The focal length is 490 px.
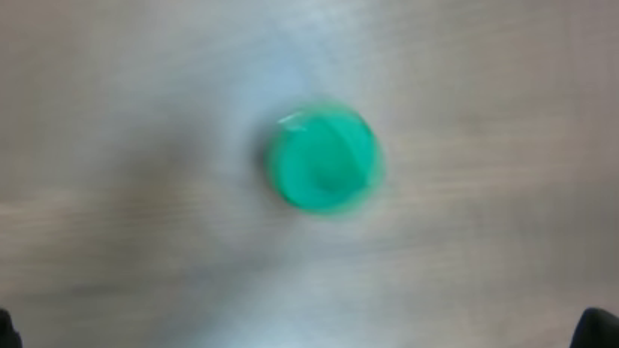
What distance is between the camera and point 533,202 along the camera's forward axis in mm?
417

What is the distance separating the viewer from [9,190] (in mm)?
344

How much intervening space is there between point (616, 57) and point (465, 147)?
5.96 inches

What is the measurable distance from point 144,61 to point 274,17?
0.106 m

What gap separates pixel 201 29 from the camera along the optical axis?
0.365m

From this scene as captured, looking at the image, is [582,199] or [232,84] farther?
[582,199]

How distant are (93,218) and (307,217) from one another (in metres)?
0.164

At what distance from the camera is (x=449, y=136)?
40.3cm

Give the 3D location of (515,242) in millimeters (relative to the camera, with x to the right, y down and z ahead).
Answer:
(168, 56, 416)

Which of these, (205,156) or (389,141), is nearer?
(205,156)

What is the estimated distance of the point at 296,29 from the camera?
378mm

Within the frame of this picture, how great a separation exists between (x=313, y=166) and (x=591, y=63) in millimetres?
276

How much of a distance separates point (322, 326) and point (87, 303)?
0.183m

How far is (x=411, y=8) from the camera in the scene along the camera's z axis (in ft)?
1.291

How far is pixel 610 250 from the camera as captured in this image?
1.413 feet

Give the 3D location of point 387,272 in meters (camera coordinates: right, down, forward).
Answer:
(0.062, 0.079, 0.398)

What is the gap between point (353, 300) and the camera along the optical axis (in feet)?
1.291

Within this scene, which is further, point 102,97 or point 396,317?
point 396,317

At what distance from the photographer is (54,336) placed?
354mm

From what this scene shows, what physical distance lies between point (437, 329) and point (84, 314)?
280mm

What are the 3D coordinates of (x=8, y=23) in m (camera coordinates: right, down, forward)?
(-0.225, -0.113, 0.340)
